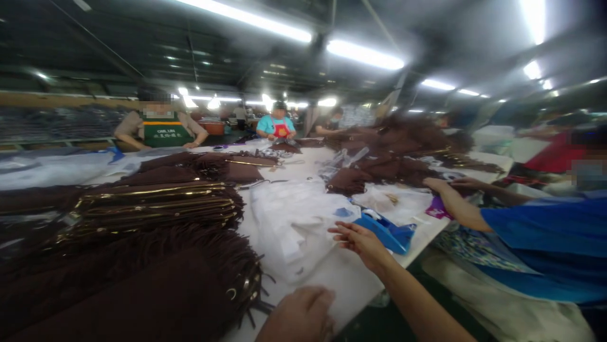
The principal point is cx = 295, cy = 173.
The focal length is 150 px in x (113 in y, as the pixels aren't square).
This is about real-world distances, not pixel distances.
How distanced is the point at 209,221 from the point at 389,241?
1.692ft

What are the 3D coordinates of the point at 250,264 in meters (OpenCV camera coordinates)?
(-0.097, 0.263, 0.323)

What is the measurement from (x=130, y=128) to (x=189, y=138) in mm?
429

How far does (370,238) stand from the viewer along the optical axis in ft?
1.02

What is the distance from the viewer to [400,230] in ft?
1.32

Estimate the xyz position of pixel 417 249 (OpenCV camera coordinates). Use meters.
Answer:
(0.372, 0.309, 0.449)

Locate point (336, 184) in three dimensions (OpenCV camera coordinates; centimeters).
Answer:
(19.9, 7.3, 70.6)

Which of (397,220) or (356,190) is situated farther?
(356,190)

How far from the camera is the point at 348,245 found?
369mm

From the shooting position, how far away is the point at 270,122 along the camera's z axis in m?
1.95

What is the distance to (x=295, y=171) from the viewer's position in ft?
3.05

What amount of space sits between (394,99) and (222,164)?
7.660 ft

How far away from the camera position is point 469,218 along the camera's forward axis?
1.702ft

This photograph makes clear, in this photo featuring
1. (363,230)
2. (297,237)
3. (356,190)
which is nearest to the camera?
(363,230)

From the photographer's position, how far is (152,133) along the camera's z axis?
1361 mm

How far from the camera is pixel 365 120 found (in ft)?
14.55

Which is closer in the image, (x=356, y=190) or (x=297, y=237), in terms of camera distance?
(x=297, y=237)

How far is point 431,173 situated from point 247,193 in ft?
3.39

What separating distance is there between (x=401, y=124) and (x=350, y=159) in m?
1.63

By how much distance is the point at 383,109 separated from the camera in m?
1.98

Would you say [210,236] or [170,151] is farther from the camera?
[170,151]

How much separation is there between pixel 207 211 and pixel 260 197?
185mm

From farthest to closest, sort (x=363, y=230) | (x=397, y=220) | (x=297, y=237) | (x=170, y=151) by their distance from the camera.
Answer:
(x=170, y=151) > (x=397, y=220) > (x=297, y=237) > (x=363, y=230)
